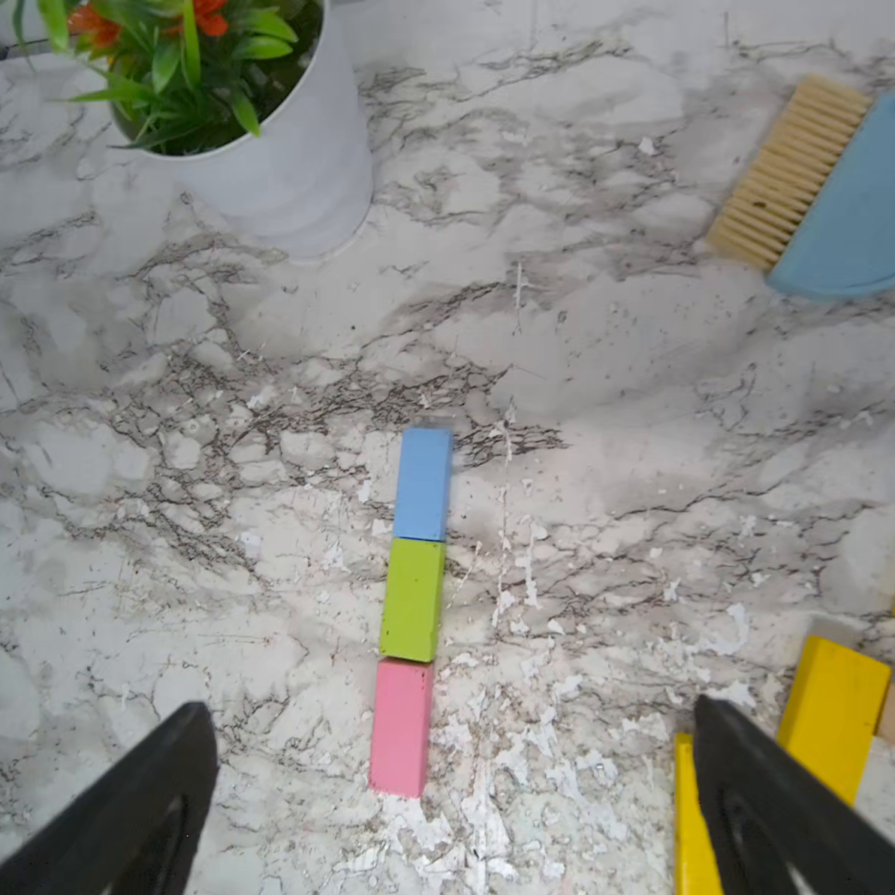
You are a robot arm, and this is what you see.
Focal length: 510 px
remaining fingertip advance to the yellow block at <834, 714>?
around 9.5 centimeters
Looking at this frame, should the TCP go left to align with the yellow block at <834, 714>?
no
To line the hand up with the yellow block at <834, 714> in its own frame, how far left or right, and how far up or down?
right by 18.0 centimeters, down by 11.8 centimeters
